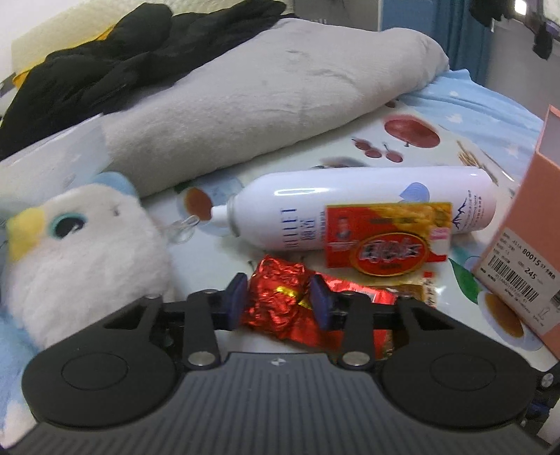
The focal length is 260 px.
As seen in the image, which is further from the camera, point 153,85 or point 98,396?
point 153,85

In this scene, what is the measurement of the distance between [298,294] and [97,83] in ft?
1.251

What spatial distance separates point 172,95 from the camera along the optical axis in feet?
0.803

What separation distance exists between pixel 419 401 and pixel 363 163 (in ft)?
0.899

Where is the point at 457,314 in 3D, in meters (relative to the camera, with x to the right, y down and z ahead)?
(0.133, 0.071, 0.154)

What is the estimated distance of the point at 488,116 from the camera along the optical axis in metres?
0.384

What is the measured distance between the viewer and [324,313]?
0.329 feet

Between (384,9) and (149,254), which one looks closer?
(149,254)

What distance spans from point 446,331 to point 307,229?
121 mm

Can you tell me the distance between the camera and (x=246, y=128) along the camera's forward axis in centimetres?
25.7

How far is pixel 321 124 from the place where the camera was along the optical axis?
0.968 ft

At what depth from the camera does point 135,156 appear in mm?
214

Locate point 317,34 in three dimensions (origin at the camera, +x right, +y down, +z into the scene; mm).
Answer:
(76, -372, 430)

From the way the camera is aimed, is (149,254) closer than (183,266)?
Yes

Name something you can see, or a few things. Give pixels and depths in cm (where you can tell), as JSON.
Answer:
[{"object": "open pink box", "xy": [525, 238]}, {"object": "crinkled red foil snack packet", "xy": [276, 301], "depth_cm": 14.0}, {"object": "white spray bottle", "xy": [367, 199], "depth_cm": 17.1}, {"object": "white plush bird", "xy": [80, 245], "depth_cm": 9.8}, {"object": "grey blanket", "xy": [262, 94], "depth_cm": 26.9}, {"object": "red-yellow corn snack packet", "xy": [385, 238], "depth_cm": 15.7}]

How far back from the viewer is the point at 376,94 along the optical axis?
1.083ft

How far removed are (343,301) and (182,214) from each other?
19.0 cm

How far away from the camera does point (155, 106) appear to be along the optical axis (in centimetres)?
22.7
